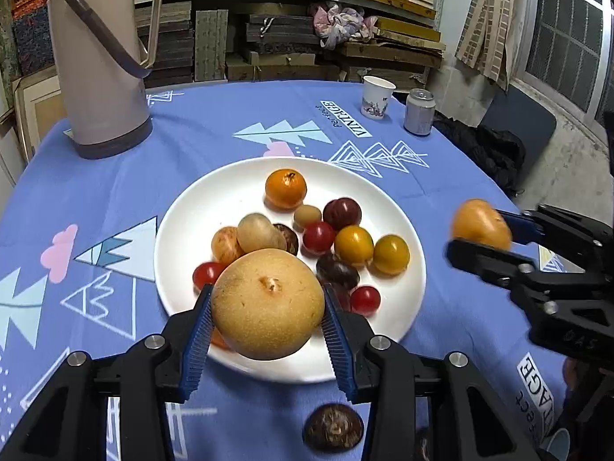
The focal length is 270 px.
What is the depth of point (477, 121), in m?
1.22
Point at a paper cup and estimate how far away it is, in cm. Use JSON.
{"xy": [379, 89], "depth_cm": 48.9}
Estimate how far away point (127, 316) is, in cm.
21.6
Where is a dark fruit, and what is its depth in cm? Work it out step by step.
Position in the image: (332, 270)
Opposite edges: (317, 260), (356, 286)
Apparent size = sqrt((356 - 317)^2 + (286 - 260)^2) = 47 px
Actual size: about 4.0 cm
Depth = focal length * actual size / apparent size = 270 * 4.0 / 47 = 23.0 cm
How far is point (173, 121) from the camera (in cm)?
48.2
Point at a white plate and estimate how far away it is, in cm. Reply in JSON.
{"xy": [231, 192], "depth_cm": 31.5}
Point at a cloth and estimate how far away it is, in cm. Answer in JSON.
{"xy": [41, 302], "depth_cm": 20.7}
